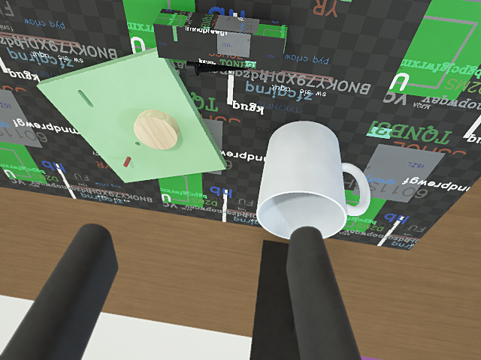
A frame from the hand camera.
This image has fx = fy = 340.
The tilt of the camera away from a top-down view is 51 deg.
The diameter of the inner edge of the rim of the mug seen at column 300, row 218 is 82 mm.
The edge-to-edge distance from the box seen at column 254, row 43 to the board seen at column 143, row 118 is 6 mm.
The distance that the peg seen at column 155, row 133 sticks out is 12 mm.
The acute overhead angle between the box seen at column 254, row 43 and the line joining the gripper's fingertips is 1 deg.
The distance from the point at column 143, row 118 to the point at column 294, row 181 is 175 mm.
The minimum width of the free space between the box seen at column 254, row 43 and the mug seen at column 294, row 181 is 77 mm.
